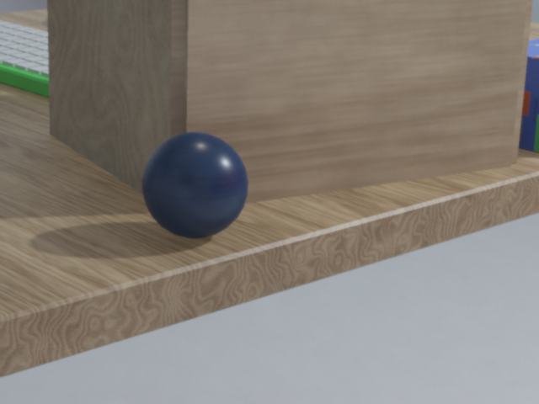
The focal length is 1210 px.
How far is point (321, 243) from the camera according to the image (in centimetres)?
67.3

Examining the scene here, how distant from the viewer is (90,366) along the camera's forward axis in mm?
2137

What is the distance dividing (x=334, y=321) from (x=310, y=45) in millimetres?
1698

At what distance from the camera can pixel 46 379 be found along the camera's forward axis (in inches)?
82.03

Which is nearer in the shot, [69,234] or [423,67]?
[69,234]

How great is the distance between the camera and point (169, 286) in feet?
1.984

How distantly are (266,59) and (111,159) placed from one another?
13.0 centimetres

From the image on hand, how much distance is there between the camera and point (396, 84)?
0.747 m

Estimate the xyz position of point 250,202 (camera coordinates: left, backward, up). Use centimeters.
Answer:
(1.1, -71.6, 0.0)

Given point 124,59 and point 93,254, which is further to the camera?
point 124,59

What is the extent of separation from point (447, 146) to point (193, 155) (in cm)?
22.0

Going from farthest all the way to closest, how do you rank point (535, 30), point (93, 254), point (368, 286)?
point (368, 286) → point (535, 30) → point (93, 254)

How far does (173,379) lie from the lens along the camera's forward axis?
6.891 ft

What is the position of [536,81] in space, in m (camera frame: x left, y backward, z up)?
(-0.185, -0.839, 0.084)

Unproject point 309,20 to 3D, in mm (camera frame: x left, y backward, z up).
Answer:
(-23, -702, 105)

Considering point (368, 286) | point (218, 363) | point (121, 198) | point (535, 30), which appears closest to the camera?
point (121, 198)

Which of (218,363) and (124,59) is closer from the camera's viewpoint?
(124,59)

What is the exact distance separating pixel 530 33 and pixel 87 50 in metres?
0.716

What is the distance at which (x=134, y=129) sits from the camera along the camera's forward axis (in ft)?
2.375

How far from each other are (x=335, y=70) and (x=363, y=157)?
61 millimetres

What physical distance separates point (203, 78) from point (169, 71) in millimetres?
19

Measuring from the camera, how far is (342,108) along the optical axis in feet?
2.399

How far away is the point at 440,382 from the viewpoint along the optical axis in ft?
6.969
